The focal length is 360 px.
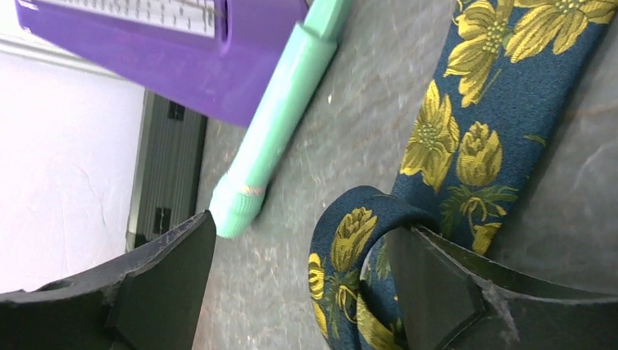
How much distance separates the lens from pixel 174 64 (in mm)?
266

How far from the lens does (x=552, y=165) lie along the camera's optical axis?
0.378ft

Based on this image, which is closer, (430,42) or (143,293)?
(143,293)

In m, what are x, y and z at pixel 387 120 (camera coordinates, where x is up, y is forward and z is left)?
(0.029, 0.191, -0.042)

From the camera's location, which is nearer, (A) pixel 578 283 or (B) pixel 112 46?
(A) pixel 578 283

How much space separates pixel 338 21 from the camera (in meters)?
0.229

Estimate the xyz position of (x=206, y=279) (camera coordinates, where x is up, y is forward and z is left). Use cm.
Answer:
(-4.0, 13.6, 4.0)

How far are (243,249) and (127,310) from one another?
0.295 metres

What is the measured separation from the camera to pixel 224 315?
0.394 m

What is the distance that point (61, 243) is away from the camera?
0.698 meters

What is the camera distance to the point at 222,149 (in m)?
0.495

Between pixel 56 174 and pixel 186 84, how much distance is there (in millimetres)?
581

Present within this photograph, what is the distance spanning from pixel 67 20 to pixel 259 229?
21.7 centimetres

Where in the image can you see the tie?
(359,259)

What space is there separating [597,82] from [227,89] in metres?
0.241

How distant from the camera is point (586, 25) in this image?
0.352ft

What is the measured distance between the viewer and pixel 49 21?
0.235 metres

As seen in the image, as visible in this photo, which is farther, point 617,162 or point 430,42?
point 430,42
